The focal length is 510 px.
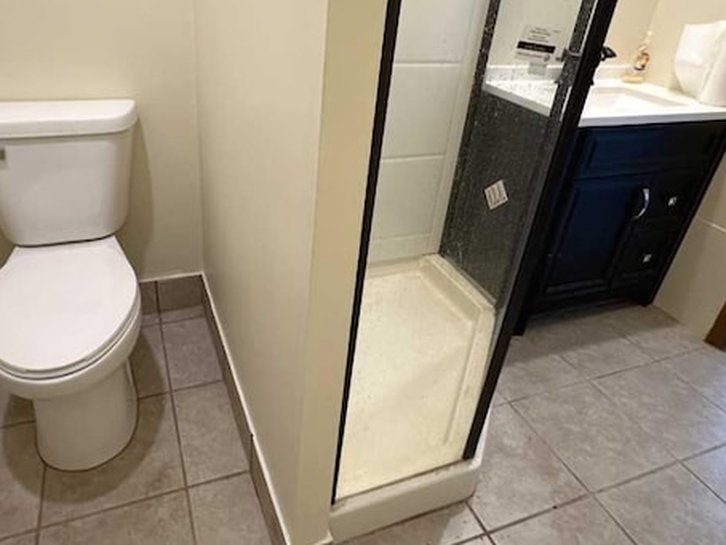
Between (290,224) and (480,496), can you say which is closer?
(290,224)

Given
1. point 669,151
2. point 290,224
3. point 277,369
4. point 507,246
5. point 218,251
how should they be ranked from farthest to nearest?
point 669,151 > point 218,251 > point 507,246 > point 277,369 > point 290,224

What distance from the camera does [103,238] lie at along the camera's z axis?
4.91 feet

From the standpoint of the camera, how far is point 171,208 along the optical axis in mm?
1750

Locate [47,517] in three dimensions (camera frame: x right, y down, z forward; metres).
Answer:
(-0.77, 0.59, 1.24)

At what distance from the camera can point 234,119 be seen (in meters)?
1.14

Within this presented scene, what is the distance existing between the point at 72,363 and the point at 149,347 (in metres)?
0.70

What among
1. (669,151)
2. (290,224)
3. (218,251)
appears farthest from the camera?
(669,151)

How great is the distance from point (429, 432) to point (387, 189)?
0.82m

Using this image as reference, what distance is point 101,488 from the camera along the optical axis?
4.32ft

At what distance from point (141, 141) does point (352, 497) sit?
1213mm

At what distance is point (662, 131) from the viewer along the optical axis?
1.77 m

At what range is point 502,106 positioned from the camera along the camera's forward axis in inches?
55.3

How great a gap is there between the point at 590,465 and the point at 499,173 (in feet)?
2.88

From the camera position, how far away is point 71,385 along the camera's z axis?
42.6 inches

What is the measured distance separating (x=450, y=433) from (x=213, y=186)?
963mm

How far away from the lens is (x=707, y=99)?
192 cm

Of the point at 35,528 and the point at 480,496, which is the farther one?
the point at 480,496

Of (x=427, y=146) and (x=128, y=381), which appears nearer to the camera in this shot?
(x=128, y=381)

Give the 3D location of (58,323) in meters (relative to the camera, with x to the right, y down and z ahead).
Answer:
(-0.71, 0.12, 1.15)

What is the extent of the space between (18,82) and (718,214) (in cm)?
243

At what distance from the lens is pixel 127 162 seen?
1470 mm

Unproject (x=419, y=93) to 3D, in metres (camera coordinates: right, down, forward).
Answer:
(0.19, -0.61, 1.71)
